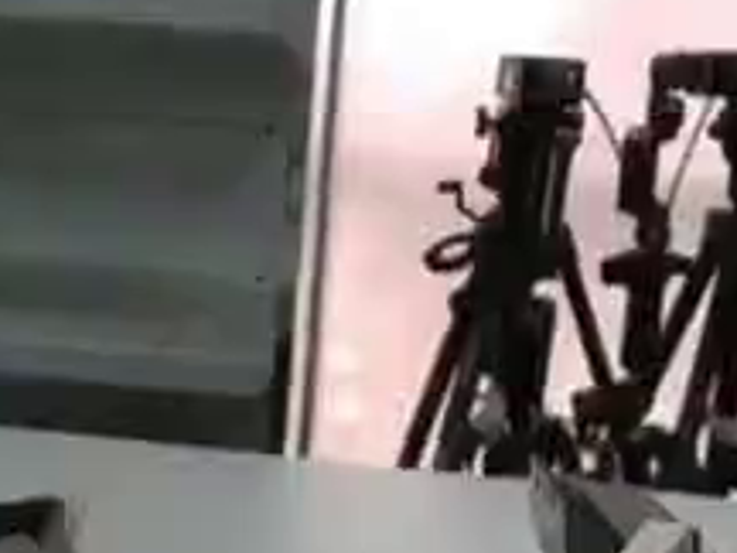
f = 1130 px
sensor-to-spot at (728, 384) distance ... 1.31 meters
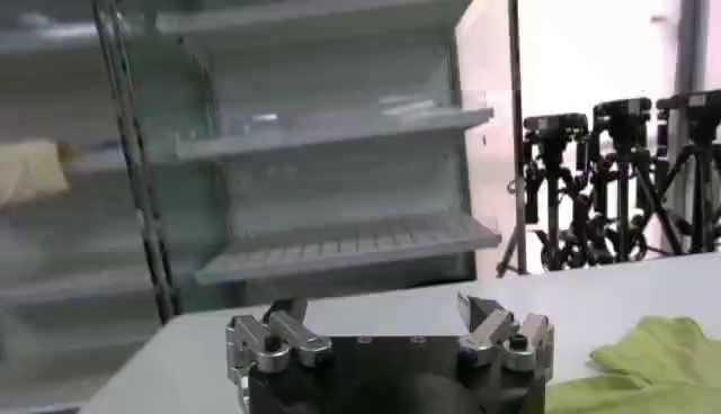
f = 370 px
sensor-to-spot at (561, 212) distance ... 1.30 meters
